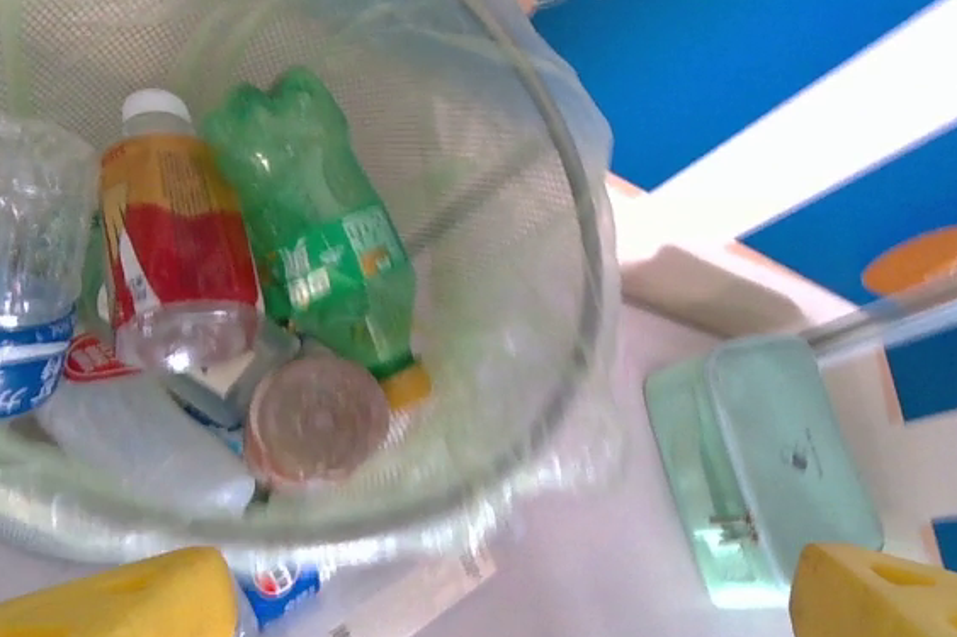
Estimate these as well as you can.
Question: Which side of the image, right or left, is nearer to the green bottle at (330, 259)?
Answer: Left.

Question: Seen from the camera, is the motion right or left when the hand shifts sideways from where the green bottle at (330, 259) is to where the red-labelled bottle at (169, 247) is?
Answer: Left.

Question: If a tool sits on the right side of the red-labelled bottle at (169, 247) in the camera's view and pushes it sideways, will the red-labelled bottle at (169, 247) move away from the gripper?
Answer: Yes.

